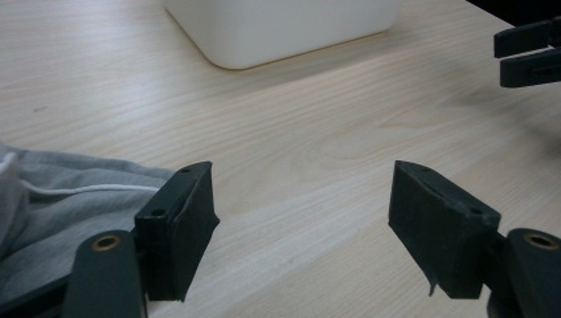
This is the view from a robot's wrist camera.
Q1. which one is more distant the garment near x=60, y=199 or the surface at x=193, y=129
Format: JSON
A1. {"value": "surface at x=193, y=129"}

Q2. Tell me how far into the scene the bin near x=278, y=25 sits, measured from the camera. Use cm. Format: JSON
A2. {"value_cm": 26.7}

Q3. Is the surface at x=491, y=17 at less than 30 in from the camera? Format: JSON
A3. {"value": true}

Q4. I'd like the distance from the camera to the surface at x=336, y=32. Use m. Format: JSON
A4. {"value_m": 0.318}

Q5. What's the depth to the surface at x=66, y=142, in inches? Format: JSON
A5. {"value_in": 8.3}

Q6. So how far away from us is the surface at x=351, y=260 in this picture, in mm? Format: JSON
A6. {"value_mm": 183}

